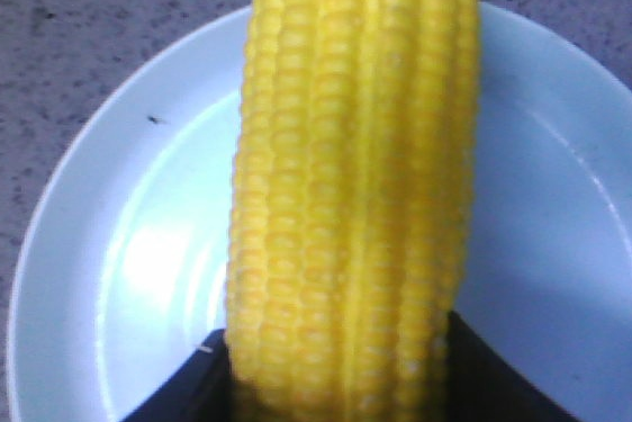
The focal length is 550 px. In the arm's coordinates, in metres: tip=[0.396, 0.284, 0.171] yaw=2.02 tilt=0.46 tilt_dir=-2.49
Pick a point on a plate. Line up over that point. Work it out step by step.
Plate: at (576, 294)
Going straight down, the gripper lands at: (343, 368)
Gap right in the picture ≈ 0.061 m
Gap up in the picture ≈ 0.013 m
Picture right, in the arm's axes = (cos(yaw), sin(yaw)) = (cos(2.02), sin(2.02)) = (-0.434, 0.901)
Picture up, in the arm's axes = (-sin(yaw), cos(yaw)) = (-0.901, -0.434)
Move = gap right · picture right + gap up · picture up = 0.061 · (-0.434, 0.901) + 0.013 · (-0.901, -0.434) = (-0.038, 0.049) m
New position = tip + move = (0.396, 0.284) + (-0.038, 0.049) = (0.358, 0.333) m
Distance to move = √((-0.038)² + 0.049²) = 0.062 m
Already lined up (within 0.02 m)? 0.062 ≥ 0.02, so no
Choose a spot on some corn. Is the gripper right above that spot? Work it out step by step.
Corn: at (353, 172)
Going straight down, the gripper lands at: (343, 368)
Gap right in the picture ≈ 0.004 m
Gap up in the picture ≈ 0.037 m
Picture right, in the arm's axes = (cos(yaw), sin(yaw)) = (cos(2.02), sin(2.02)) = (-0.434, 0.901)
Picture up, in the arm's axes = (-sin(yaw), cos(yaw)) = (-0.901, -0.434)
Move = gap right · picture right + gap up · picture up = 0.004 · (-0.434, 0.901) + 0.037 · (-0.901, -0.434) = (-0.035, -0.012) m
New position = tip + move = (0.396, 0.284) + (-0.035, -0.012) = (0.361, 0.272) m
Distance to move = √((-0.035)² + (-0.012)²) = 0.037 m
Lined up (within 0.02 m)? 0.037 ≥ 0.02, so no
